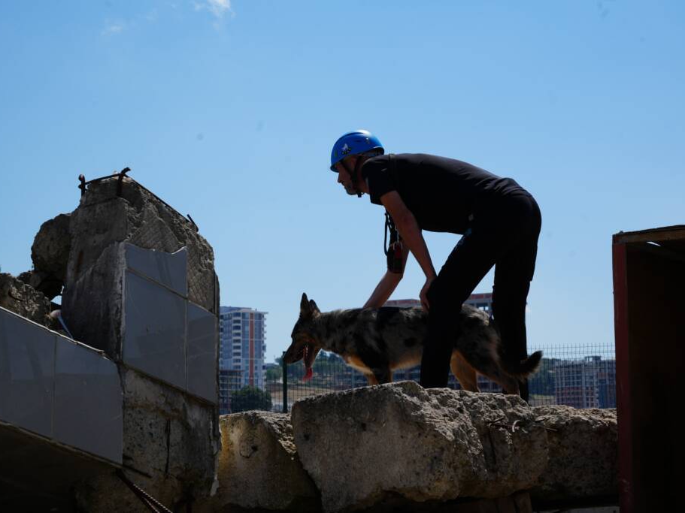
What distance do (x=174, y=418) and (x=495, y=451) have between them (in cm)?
194

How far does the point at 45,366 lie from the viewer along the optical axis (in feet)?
15.4

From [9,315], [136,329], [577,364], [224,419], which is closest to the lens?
[9,315]

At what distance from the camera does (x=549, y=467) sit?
21.6 ft

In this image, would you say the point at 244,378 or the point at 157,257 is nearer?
the point at 157,257

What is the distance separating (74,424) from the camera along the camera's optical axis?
4.85 meters

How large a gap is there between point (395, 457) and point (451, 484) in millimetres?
345

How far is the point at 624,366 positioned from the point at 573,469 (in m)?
0.88

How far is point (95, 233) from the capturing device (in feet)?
18.7

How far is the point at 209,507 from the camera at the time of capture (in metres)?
6.23

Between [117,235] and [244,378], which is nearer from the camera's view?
[117,235]

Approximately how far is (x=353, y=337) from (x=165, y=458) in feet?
11.3

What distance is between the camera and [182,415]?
5.79m

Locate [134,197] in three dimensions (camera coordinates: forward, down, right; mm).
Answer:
(5746, -352, -1244)

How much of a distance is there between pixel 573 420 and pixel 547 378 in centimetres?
1096

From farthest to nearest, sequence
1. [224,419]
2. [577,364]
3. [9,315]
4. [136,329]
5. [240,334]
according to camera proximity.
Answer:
[240,334] → [577,364] → [224,419] → [136,329] → [9,315]

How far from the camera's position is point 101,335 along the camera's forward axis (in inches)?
212

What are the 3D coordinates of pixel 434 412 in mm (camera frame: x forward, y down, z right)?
(5437, 890, 526)

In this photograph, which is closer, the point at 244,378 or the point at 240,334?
the point at 244,378

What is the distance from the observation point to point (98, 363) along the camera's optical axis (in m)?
5.11

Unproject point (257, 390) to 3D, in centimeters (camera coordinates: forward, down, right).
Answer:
(1841, 259, -163)

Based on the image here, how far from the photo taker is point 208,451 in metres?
6.05

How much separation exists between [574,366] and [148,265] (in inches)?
533
